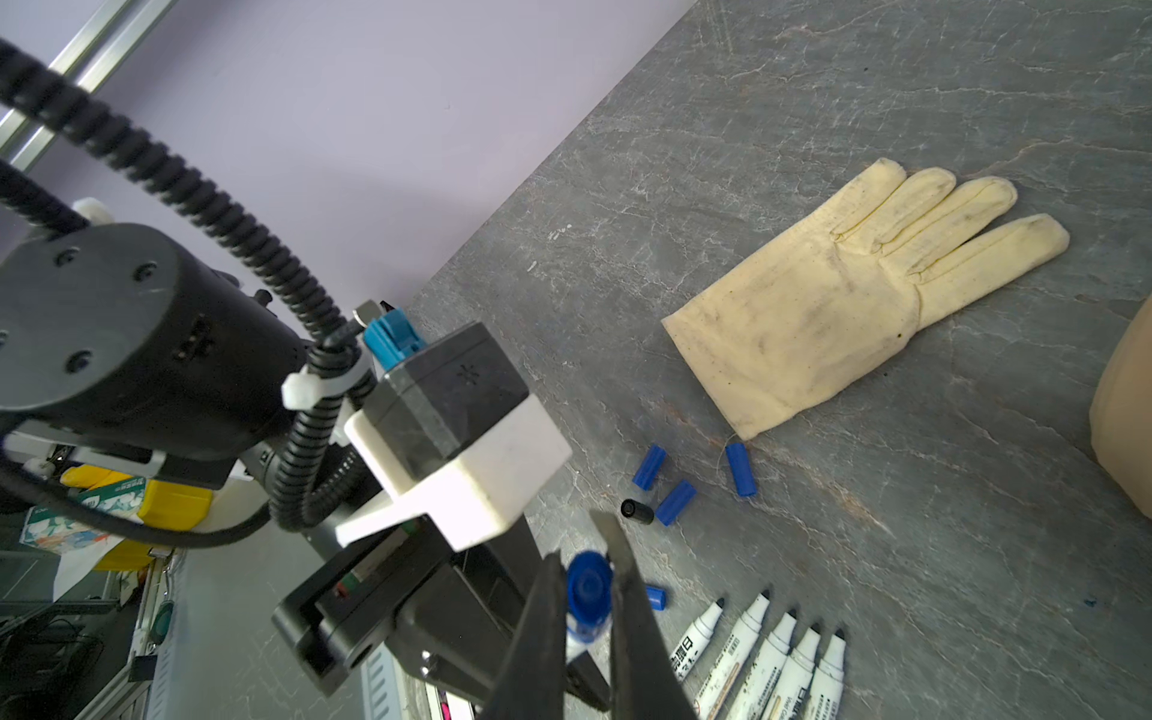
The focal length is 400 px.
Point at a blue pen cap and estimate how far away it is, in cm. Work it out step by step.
Pixel: (645, 476)
Endpoints: (640, 487), (660, 447)
Apparent span = √((660 − 640)² + (487 − 447)²) = 45 px
Real span ≈ 3.4 cm
Depth = focal length × real span / apparent span = 400 × 3.4 / 45 = 30.2 cm
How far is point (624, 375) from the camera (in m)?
0.387
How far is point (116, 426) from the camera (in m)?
0.115
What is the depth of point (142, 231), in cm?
12.3
